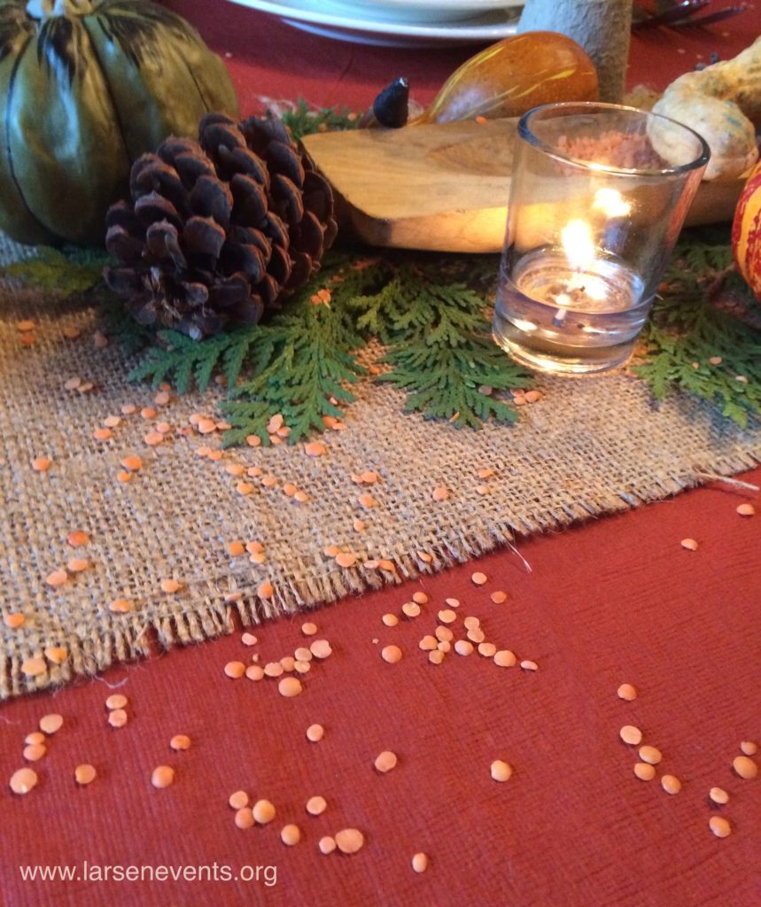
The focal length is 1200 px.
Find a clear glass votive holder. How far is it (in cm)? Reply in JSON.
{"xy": [592, 230], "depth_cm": 32.0}
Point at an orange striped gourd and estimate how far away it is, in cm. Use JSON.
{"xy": [516, 79], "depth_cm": 37.7}
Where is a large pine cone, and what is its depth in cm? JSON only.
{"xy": [219, 226], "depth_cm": 29.4}
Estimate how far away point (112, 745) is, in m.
0.232
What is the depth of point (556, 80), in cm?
37.8
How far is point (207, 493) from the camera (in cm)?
27.4
